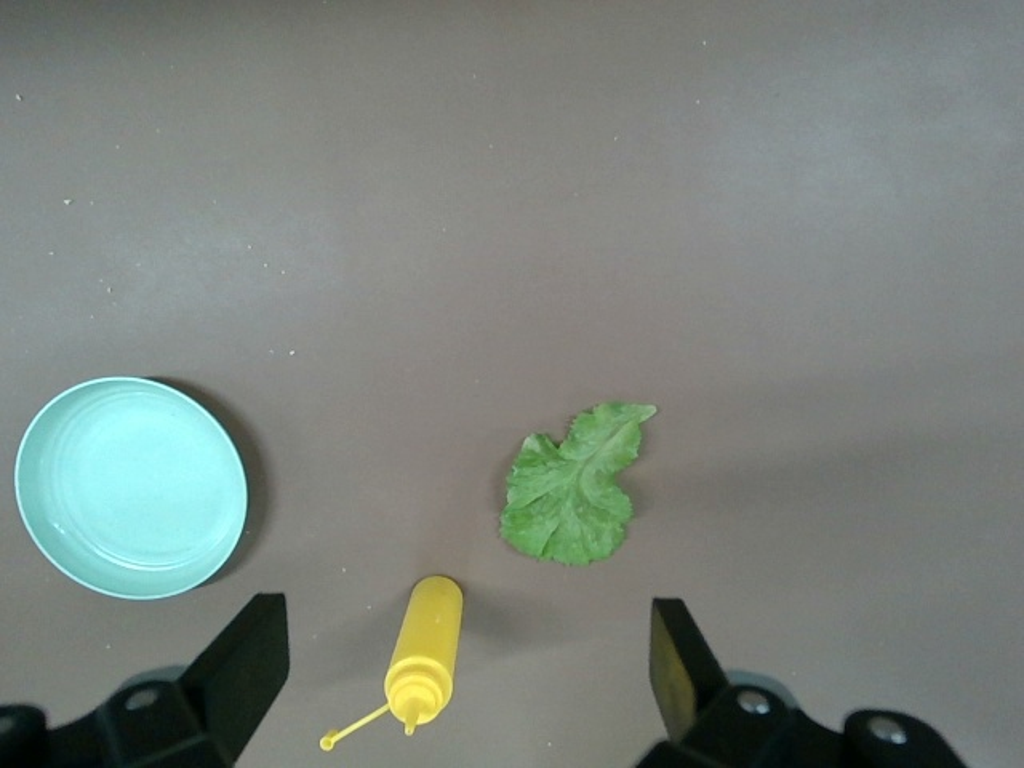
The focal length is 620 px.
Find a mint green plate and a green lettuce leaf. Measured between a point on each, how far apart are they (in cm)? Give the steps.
Mint green plate: pixel (130, 479), depth ≈ 54.8 cm
Green lettuce leaf: pixel (567, 512), depth ≈ 54.6 cm
Gap in the image plane ≈ 39.0 cm
Depth gap = 54.8 - 54.6 = 0.2 cm
Distance = √(gap in the image plane² + depth gap²) = √(39.0² + 0.2²) = 39.0 cm
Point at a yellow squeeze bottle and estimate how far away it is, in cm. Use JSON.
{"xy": [421, 672], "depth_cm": 42.4}
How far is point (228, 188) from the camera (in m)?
0.52
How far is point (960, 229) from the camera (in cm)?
52.1
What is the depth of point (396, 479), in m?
0.55
